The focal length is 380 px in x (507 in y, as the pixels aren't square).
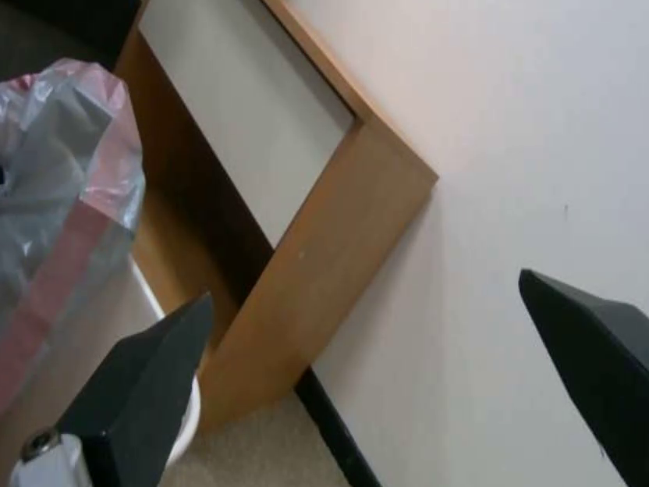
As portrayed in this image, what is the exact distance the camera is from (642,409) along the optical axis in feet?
0.245

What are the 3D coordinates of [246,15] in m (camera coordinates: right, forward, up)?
(-0.096, 0.472, 0.211)

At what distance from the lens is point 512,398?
0.604m

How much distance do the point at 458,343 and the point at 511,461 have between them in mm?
163

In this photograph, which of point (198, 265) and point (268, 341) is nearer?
point (268, 341)

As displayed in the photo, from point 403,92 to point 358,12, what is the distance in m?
0.166

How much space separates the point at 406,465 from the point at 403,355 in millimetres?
153

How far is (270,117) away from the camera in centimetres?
45.1

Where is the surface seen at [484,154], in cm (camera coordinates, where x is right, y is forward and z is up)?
(27.2, 63.9, 11.4)

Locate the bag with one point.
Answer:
[33,205]

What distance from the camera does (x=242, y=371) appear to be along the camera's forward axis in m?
0.549

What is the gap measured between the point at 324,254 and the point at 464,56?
386mm

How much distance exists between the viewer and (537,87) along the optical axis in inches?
23.71

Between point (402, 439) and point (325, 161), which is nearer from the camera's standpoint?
point (325, 161)

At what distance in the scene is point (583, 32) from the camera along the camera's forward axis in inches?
22.58

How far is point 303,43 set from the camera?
16.10 inches

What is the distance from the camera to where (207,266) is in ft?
2.357

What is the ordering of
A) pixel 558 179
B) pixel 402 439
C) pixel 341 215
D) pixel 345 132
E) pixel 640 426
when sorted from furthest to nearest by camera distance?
1. pixel 402 439
2. pixel 558 179
3. pixel 341 215
4. pixel 345 132
5. pixel 640 426
